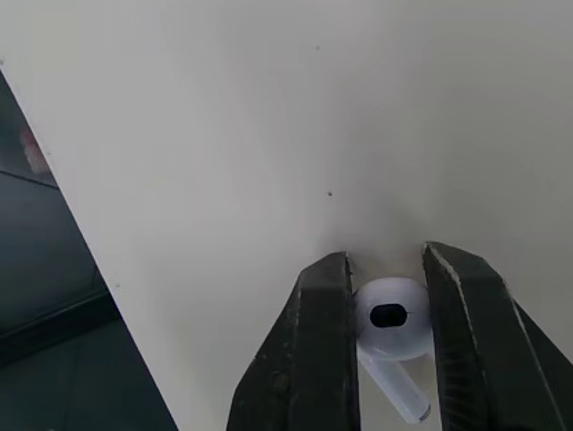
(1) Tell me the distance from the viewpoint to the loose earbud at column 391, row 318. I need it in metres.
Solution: I'd say 0.094 metres.
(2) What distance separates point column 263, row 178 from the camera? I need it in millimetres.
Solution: Looks like 104 millimetres.
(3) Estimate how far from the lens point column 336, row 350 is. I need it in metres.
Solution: Around 0.069 metres.
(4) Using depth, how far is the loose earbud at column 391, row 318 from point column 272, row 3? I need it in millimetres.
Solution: I get 60 millimetres.
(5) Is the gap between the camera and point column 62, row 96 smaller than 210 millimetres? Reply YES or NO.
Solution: YES
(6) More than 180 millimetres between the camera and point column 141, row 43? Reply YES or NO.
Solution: NO
